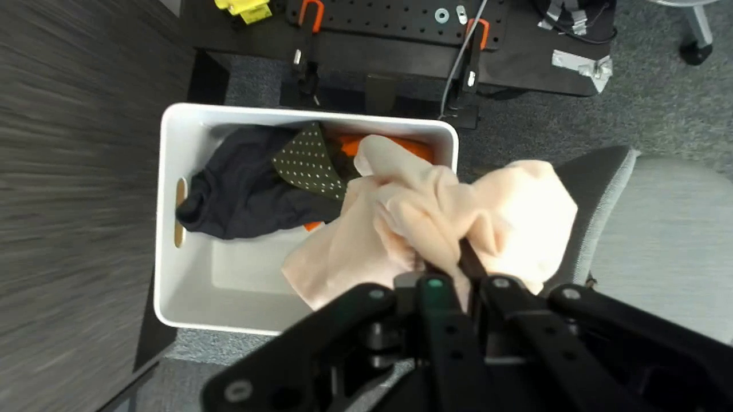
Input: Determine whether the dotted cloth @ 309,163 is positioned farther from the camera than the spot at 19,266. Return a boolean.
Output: false
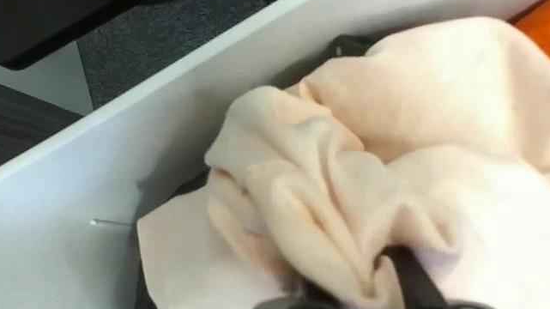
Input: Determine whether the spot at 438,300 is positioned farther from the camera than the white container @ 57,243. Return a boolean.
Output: false
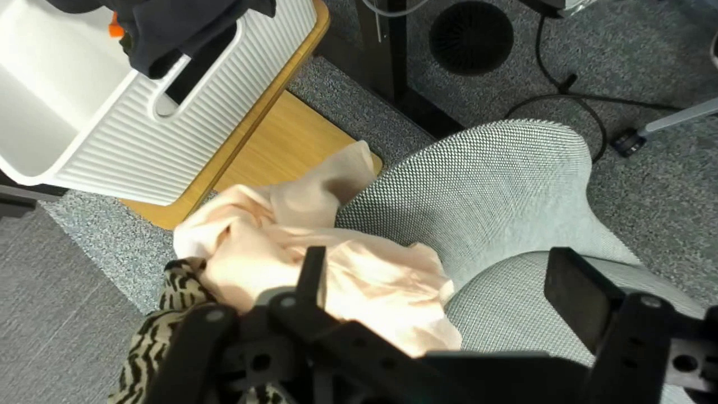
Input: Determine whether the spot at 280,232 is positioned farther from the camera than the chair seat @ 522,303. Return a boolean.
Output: false
